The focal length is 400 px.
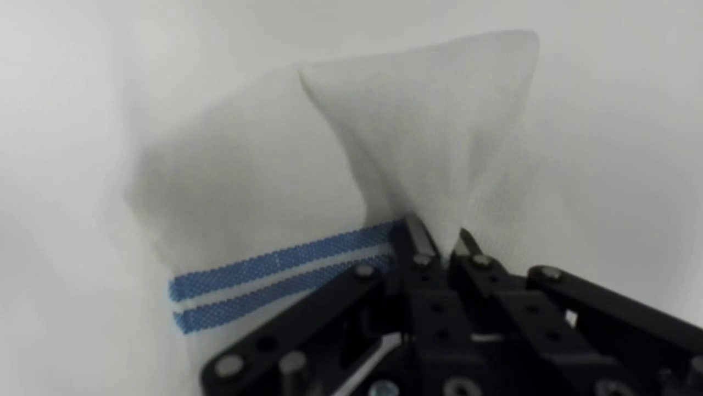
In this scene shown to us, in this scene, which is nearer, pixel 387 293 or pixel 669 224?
pixel 387 293

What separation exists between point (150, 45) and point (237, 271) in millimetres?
91

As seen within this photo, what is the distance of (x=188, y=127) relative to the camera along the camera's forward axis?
0.156m

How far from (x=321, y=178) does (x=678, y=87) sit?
0.159 metres

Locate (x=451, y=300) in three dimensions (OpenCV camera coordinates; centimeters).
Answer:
(2.4, 2.5, 10.0)

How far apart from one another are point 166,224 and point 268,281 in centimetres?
4.5

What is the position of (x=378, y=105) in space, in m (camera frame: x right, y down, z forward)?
(0.009, -0.035, 0.151)

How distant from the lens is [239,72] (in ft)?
0.516

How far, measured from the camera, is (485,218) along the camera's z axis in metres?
0.171

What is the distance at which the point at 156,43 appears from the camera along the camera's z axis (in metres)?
0.150

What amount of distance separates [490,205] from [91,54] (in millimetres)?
166

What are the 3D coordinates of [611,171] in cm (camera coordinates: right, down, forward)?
(11.5, -1.2, 18.0)

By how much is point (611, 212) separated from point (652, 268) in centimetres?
3.5

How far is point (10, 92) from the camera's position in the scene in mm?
147

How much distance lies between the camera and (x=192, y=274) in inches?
6.27

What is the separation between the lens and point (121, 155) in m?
0.156

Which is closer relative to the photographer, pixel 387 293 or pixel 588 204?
pixel 387 293

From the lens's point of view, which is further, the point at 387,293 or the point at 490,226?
the point at 490,226

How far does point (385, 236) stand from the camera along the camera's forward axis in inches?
6.48

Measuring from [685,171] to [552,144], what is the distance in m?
0.058

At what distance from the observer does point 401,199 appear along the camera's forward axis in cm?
15.8
